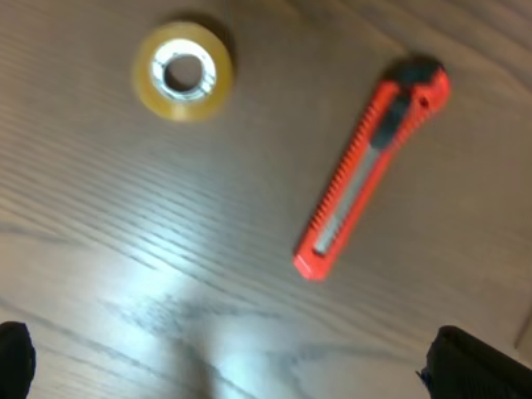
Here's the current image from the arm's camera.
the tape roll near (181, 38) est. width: 5.7 cm
